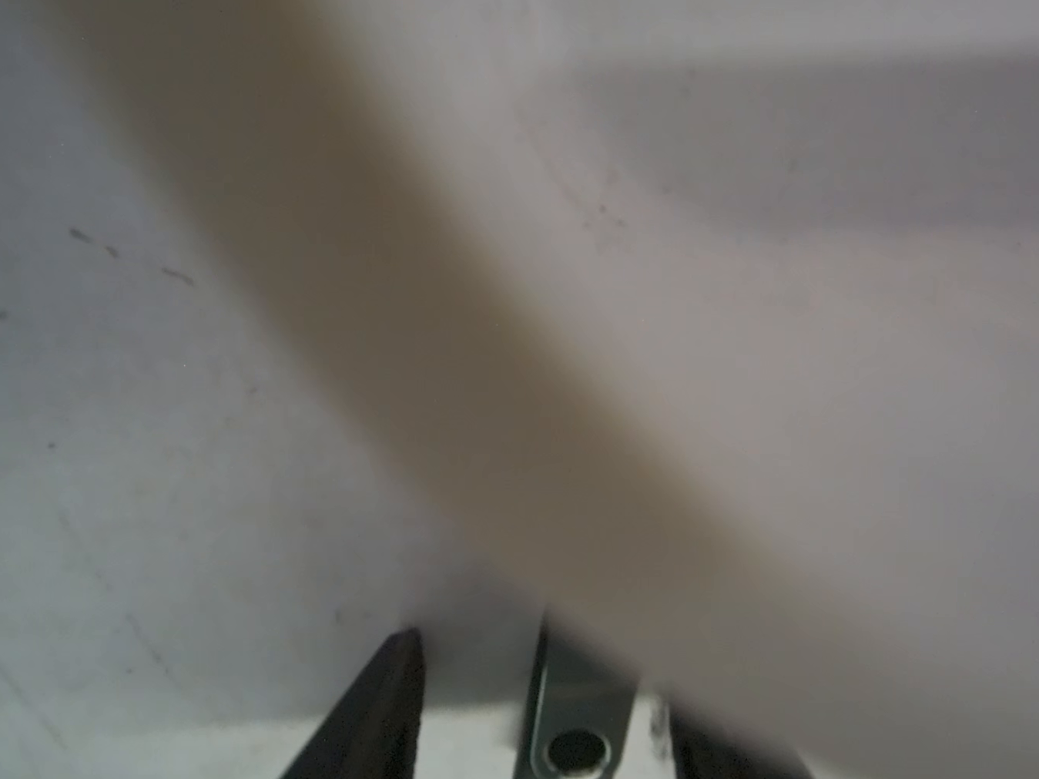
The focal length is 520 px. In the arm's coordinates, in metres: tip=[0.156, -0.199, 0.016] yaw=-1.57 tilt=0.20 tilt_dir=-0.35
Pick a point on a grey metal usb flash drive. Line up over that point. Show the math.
Grey metal usb flash drive: at (568, 752)
Where the gripper would land: (555, 660)
Gap right in the picture ≈ 0.002 m
Gap up in the picture ≈ -0.015 m
Picture right, in the arm's axes = (cos(yaw), sin(yaw)) = (cos(-1.57), sin(-1.57)) = (0.001, -1.000)
Picture up, in the arm's axes = (-sin(yaw), cos(yaw)) = (1.000, 0.001)
Move = gap right × picture right + gap up × picture up = 0.002 × (0.001, -1.000) + (-0.015) × (1.000, 0.001) = (-0.015, -0.002) m
Target = tip + move = (0.156, -0.199) + (-0.015, -0.002) = (0.141, -0.201) m
Length of the move = √((-0.015)² + (-0.002)²) = 0.015 m
Lined up to begin with (within 0.02 m)? 0.015 < 0.02, so yes
